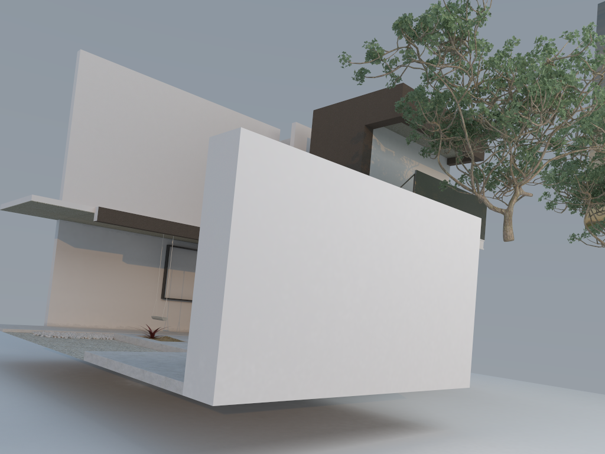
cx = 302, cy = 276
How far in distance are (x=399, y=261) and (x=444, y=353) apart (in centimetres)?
152

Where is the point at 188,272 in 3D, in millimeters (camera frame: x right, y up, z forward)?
(-2784, 86, 12770)

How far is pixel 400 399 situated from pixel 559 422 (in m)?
2.68

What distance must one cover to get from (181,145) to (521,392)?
10135 mm

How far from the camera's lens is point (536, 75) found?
862 centimetres

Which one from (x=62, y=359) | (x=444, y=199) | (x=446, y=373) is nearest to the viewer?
(x=446, y=373)

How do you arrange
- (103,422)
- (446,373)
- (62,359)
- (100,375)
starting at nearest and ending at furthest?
(103,422)
(446,373)
(100,375)
(62,359)

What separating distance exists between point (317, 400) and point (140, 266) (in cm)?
555

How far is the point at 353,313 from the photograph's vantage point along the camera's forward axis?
5.49m

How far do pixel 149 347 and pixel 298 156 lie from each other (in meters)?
4.95

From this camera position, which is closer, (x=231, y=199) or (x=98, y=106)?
(x=231, y=199)

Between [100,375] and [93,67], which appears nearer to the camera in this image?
[100,375]

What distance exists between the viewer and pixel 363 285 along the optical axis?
5.59 m

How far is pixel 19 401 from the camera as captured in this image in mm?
6702

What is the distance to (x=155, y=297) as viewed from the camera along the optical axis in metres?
12.2

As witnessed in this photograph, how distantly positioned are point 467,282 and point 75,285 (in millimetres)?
7994

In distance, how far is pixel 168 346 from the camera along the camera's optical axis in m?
8.12

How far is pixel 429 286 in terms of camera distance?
21.2 ft

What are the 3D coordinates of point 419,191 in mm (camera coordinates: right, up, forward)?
(2541, 1830, 11301)

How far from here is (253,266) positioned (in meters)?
4.57

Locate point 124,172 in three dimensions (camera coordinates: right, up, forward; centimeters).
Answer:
(-396, 231, 1164)

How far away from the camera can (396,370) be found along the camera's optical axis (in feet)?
19.8
